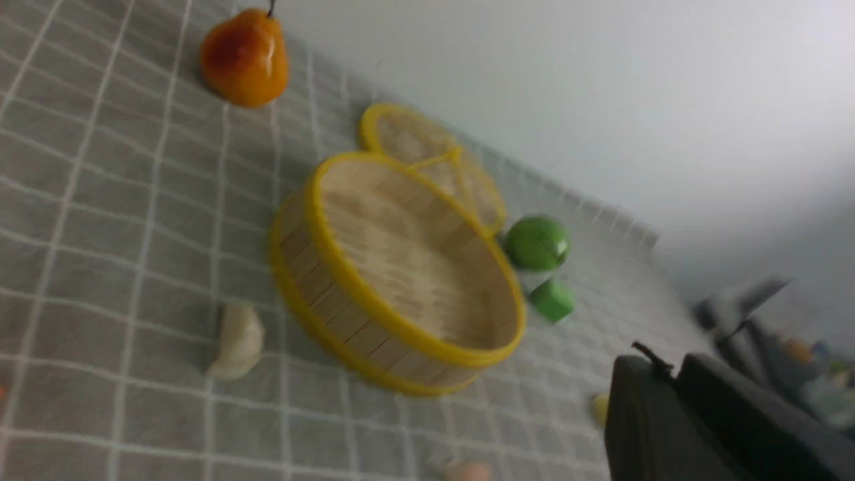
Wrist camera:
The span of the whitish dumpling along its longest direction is 5.3 centimeters.
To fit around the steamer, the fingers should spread 20.9 centimeters.
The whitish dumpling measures 3.0 centimeters across.
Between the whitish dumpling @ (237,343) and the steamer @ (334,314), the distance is 7.3 centimeters.
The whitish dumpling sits 38.4 centimeters from the camera.
